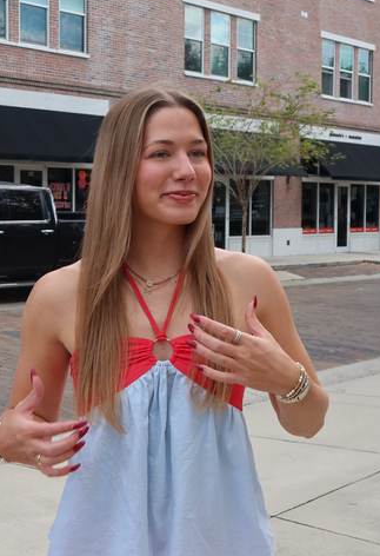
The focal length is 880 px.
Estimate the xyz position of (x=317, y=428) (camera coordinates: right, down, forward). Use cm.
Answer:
(30, 35, 206)

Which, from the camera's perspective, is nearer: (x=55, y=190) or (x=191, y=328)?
(x=191, y=328)

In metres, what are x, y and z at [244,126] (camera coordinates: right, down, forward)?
(1.40, -3.91, 22.65)

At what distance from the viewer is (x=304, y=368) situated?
6.73 ft

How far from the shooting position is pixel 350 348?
422 inches

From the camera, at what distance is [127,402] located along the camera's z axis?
1878 mm

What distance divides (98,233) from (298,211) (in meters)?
26.8

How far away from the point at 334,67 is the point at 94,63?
11.4m

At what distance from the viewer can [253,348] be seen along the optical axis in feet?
5.67

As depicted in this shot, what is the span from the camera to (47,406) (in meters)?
2.12

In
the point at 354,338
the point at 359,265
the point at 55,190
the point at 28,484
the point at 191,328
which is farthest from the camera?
the point at 359,265

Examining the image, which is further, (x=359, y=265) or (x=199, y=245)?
(x=359, y=265)

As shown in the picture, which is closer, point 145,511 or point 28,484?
point 145,511

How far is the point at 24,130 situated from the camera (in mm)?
19437

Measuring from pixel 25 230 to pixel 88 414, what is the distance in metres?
12.9

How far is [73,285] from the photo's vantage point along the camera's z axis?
201 cm

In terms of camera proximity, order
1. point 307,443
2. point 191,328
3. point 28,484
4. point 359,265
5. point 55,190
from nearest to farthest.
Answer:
point 191,328 → point 28,484 → point 307,443 → point 55,190 → point 359,265

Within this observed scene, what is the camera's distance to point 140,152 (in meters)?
1.93

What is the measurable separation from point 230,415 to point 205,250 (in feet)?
1.23

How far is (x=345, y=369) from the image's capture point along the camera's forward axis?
30.0 feet

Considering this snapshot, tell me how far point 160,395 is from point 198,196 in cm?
45

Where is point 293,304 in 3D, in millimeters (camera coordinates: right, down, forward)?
(1788, 457, 15229)

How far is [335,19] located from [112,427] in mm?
29883
